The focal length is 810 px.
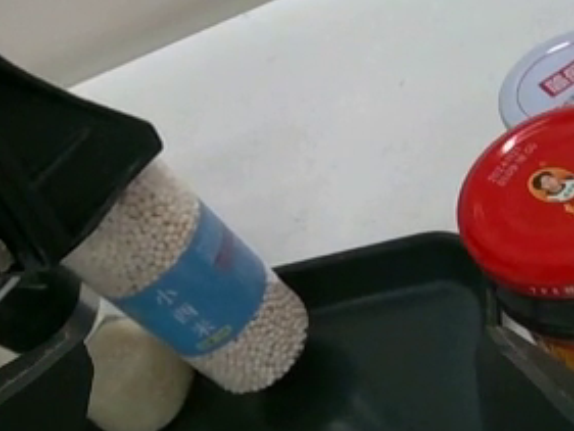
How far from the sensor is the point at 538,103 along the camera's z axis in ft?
1.014

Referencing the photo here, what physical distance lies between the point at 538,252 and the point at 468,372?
155mm

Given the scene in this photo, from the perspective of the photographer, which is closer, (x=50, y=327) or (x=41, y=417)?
(x=41, y=417)

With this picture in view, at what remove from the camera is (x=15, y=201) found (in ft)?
0.803

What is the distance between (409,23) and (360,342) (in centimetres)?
25.0

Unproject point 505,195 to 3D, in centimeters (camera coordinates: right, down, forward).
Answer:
(6.5, -0.6, 23.6)

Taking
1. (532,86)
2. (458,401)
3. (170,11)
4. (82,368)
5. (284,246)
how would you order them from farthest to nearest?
(170,11), (284,246), (458,401), (532,86), (82,368)

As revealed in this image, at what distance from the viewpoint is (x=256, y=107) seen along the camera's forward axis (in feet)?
1.910

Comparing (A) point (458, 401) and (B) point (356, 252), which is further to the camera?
(B) point (356, 252)

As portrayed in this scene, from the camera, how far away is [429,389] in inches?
14.37

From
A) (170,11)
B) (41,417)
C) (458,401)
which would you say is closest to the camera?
(41,417)

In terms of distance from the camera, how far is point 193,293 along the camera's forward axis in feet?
1.105

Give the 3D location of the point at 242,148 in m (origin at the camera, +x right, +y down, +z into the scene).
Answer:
(-0.031, -0.046, 0.560)

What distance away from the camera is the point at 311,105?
551mm

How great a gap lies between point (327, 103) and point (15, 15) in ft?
1.182

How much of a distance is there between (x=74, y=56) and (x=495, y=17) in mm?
428

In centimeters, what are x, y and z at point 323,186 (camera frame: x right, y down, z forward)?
(2.3, -1.7, 49.1)

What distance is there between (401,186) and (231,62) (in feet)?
0.778

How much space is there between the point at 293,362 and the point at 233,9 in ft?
1.320

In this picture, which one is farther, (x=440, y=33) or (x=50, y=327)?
(x=440, y=33)

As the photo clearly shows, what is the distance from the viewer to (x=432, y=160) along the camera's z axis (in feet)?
1.505

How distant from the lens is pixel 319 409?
39.0 cm

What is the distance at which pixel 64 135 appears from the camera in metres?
0.279
